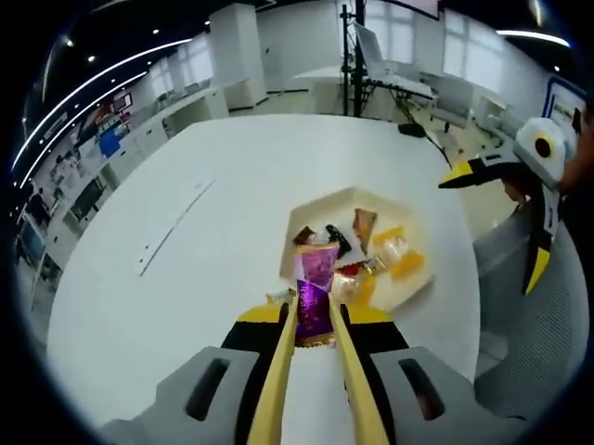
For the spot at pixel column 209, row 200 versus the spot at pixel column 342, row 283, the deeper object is the spot at pixel column 209, row 200.
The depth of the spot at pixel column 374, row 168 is 42 cm.
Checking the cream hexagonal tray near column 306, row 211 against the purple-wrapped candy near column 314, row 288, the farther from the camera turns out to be the cream hexagonal tray.
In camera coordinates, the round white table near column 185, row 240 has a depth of 32 cm.
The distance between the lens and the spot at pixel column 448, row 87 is 164 cm.
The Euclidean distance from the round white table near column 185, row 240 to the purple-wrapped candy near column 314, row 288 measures 30 cm.
